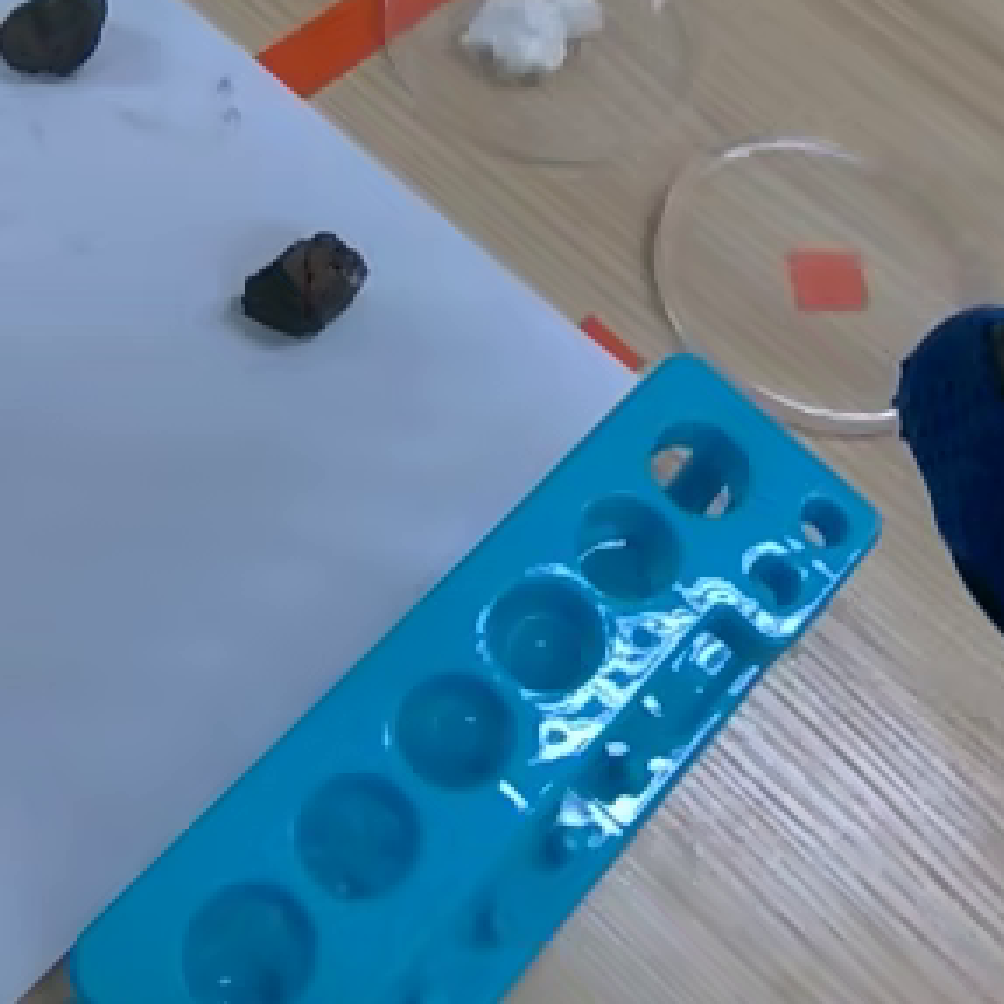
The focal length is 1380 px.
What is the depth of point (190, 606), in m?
0.29
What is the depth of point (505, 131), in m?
0.38
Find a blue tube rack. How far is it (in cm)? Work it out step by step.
Position in the image: (505, 781)
Opposite edges: (333, 687), (582, 901)
Apparent size = sqrt((582 - 333)**2 + (901 - 687)**2) = 328 px
Real size ~ 5.3 cm
Distance from the camera = focal length * real size / apparent size = 1380 * 5.3 / 328 = 22.3 cm
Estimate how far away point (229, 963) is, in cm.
19.7
